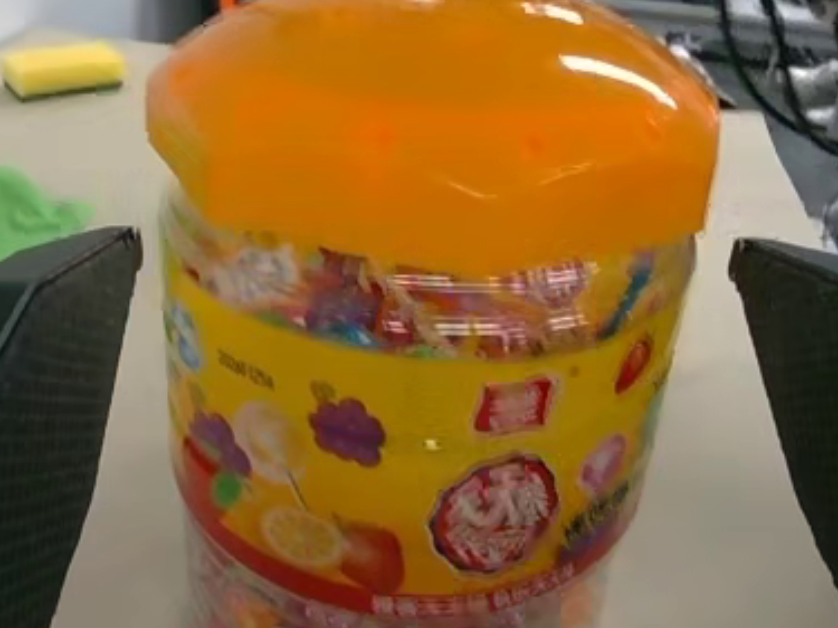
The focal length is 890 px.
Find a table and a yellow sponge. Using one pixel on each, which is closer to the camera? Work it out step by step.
Table: pixel (785, 405), depth ≈ 9.1 cm
Yellow sponge: pixel (63, 68), depth ≈ 77.5 cm
Depths: 9.1 < 77.5
Answer: table
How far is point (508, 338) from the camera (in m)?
0.175
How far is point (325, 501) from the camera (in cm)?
19.4
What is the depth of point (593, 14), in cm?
19.6
